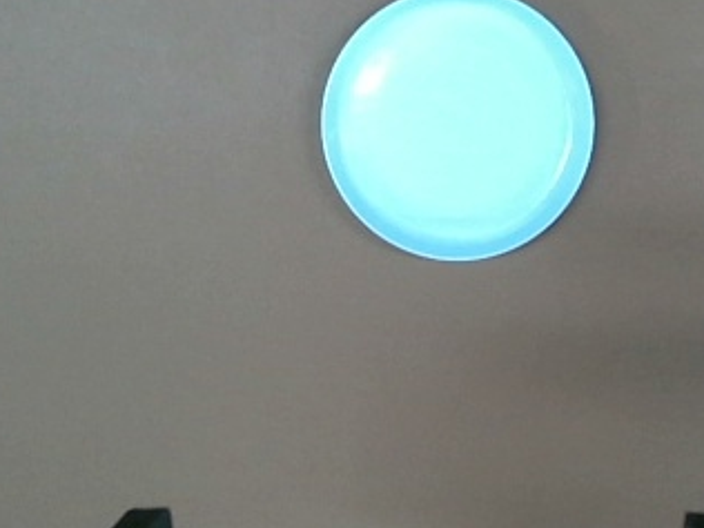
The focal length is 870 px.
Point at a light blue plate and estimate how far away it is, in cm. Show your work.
Position in the image: (457, 112)
Opposite edges: (321, 123), (593, 123)
Span in pixels = 593 - 321 = 272 px
Actual span ≈ 18.6 cm
Depth = focal length * actual span / span in pixels = 870 * 18.6 / 272 = 59.5 cm
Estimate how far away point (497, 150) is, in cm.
60.5
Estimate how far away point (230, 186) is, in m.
0.608
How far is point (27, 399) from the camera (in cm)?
62.3
